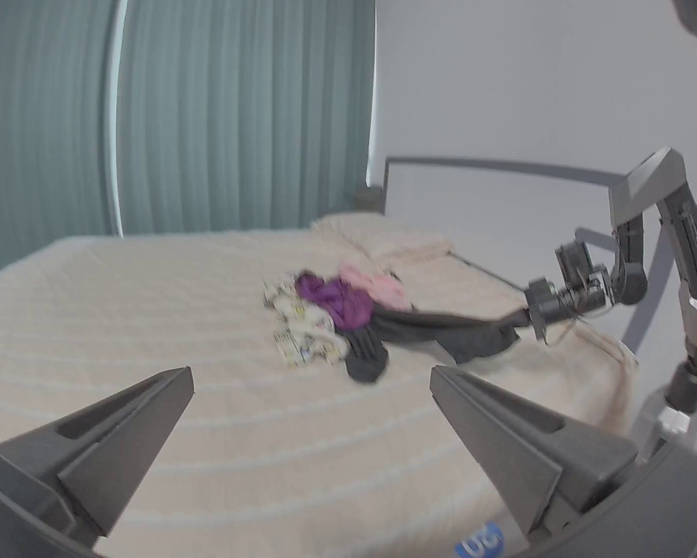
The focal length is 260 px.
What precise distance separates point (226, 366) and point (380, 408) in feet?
0.990

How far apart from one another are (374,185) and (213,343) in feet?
5.137

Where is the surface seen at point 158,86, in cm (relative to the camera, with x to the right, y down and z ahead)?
(-114.8, -116.4, 107.7)

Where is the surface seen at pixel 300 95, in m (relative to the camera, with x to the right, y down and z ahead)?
(-0.291, -1.204, 1.457)

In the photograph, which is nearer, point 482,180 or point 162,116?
point 482,180

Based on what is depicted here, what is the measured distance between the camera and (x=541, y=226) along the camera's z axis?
0.770 meters

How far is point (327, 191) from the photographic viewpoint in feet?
6.104

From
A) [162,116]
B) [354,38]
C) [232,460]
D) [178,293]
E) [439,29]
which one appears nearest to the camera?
[232,460]

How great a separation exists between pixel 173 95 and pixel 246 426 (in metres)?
1.801

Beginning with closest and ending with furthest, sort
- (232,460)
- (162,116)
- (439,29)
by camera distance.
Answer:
(232,460), (439,29), (162,116)

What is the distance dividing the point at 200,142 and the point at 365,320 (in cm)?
151.6

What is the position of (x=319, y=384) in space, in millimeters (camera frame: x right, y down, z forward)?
(-50, 199, 480)

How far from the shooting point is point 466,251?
3.585 feet

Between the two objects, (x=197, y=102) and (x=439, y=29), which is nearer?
(x=439, y=29)

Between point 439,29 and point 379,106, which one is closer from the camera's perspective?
point 439,29

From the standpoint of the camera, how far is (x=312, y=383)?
1.572 feet

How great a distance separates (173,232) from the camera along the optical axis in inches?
59.25

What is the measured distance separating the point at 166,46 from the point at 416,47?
1.539 metres

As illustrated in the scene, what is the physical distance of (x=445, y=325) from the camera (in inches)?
21.51

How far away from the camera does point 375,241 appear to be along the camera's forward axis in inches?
42.72

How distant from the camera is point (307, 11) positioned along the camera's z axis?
1.220m

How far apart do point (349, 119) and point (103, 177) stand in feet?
5.761

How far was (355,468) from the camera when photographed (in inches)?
13.27
